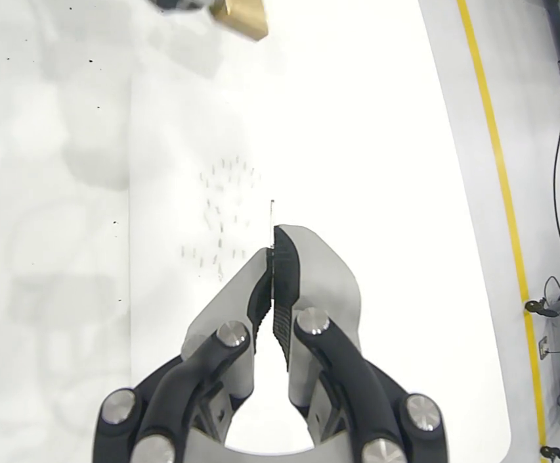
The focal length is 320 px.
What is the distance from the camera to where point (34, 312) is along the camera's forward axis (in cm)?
21.3

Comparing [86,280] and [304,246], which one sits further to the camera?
[86,280]

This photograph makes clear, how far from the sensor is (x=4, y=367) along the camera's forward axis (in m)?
0.20

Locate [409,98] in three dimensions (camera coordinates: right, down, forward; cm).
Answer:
(16.5, -16.7, 40.8)

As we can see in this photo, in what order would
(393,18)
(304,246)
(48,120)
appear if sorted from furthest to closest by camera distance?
(393,18)
(48,120)
(304,246)

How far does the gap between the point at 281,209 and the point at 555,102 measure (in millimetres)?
3002

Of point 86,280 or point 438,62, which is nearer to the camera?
point 86,280

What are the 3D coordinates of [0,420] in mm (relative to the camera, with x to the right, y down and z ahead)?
(-206, 139, 197)

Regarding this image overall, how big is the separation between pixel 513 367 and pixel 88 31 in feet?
7.75

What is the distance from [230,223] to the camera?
284mm

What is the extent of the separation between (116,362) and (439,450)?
0.802ft

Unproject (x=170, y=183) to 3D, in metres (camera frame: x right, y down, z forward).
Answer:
(-0.091, -0.041, 0.263)

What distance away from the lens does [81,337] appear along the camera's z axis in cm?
22.6

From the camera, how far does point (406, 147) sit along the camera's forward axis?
0.40 metres

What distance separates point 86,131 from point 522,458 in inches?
104.66

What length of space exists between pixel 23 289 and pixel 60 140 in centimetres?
11.7

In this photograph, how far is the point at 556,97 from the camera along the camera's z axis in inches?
92.50

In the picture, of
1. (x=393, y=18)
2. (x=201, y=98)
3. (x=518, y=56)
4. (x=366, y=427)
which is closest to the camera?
(x=366, y=427)

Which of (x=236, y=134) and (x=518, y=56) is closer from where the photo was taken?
(x=236, y=134)

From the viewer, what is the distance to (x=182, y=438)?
58 millimetres

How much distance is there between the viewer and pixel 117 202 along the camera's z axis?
0.805ft

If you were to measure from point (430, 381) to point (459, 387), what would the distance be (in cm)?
6.1

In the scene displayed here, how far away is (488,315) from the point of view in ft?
1.50
